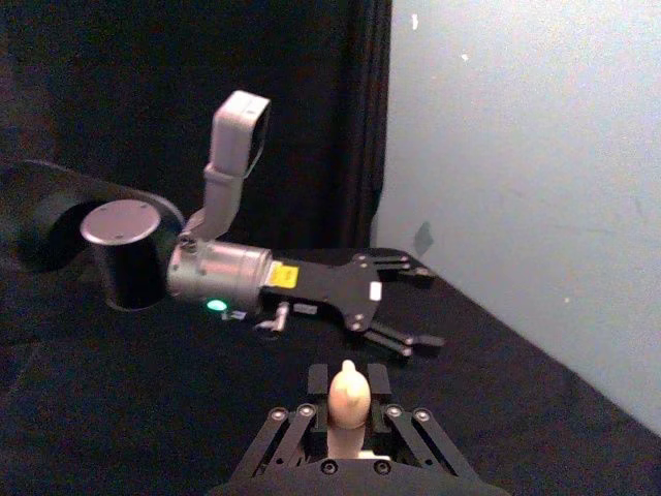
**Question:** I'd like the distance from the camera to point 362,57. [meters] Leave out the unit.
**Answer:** 0.883

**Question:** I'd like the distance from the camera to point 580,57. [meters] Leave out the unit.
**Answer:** 0.458

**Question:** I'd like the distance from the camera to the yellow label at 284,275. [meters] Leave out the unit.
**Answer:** 0.342

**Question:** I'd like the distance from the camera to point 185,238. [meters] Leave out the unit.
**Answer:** 0.314

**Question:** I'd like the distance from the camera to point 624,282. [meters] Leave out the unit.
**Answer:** 0.423

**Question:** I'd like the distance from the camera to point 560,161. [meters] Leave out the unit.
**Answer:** 0.491

